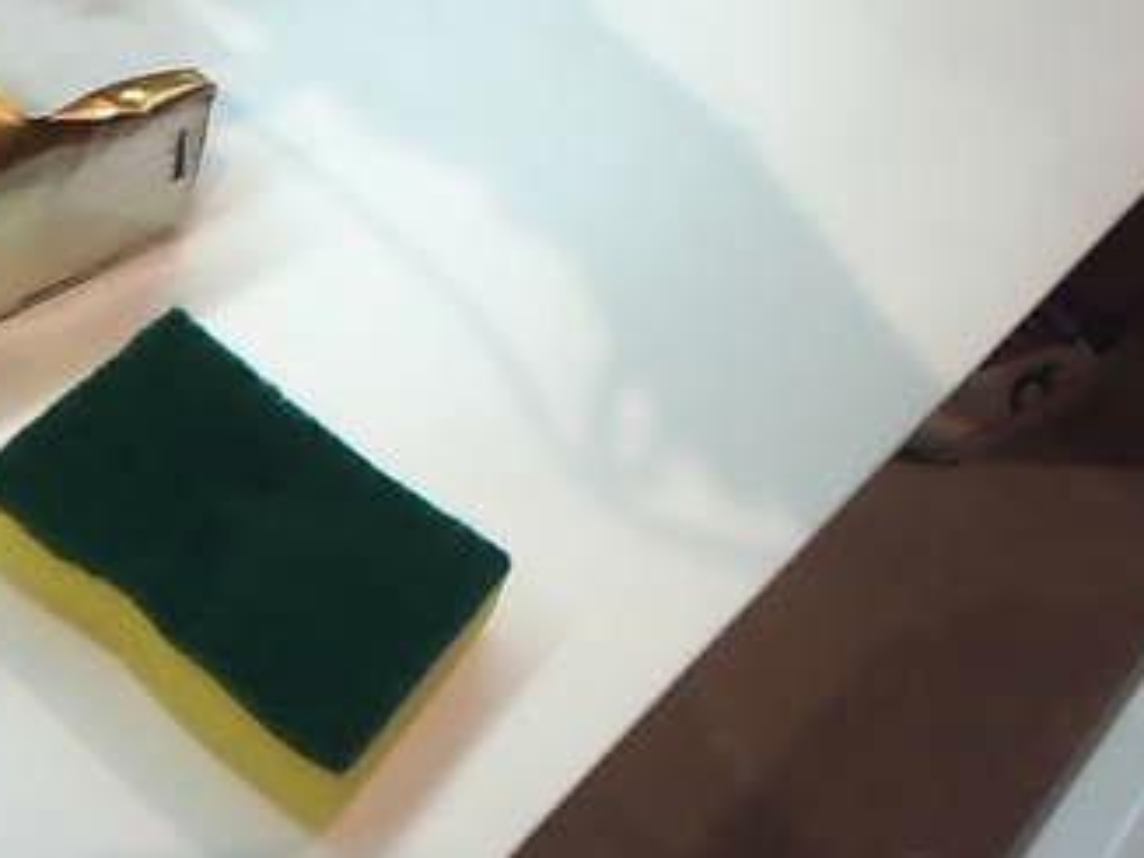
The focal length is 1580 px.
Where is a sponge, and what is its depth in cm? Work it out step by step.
Pixel: (271, 583)
Edge pixels: (53, 408), (422, 703)
Size in pixels = √((422 - 53)² + (703 - 408)²) = 472 px
True size ≈ 10.4 cm
Depth = focal length × true size / size in pixels = 1580 × 10.4 / 472 = 34.8 cm
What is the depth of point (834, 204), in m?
0.520
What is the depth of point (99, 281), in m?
0.415
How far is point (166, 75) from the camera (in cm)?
39.5
